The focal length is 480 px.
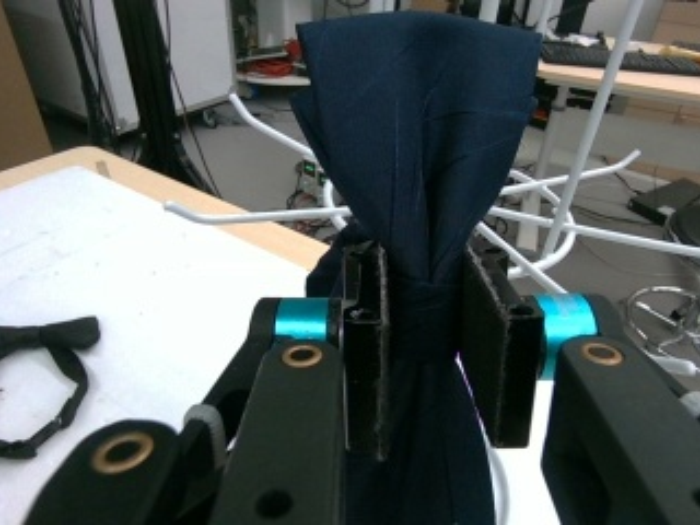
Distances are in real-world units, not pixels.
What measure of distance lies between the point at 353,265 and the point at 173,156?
1493 millimetres

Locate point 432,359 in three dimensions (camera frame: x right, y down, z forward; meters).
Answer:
(0.017, 0.021, 0.100)

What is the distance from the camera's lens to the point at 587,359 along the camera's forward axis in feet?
0.218

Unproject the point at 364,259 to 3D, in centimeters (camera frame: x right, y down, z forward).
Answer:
(0.3, -0.1, 9.5)

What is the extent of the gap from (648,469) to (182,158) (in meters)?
1.568

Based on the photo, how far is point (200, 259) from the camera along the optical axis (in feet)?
1.610

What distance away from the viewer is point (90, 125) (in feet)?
4.093

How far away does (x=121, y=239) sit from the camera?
0.514 metres

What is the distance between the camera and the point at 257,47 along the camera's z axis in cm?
290.5

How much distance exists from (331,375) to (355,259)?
3.4 centimetres

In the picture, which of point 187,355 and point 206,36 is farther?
point 206,36

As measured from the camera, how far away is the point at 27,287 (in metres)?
0.448

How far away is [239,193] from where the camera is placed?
1933 mm

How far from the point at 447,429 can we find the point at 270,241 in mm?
446

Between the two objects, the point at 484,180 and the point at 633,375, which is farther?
the point at 484,180

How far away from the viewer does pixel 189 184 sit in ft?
4.982

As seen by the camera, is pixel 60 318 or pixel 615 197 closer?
pixel 60 318

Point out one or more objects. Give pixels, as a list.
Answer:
- rack (574,165)
- dark navy bow tie (416,141)
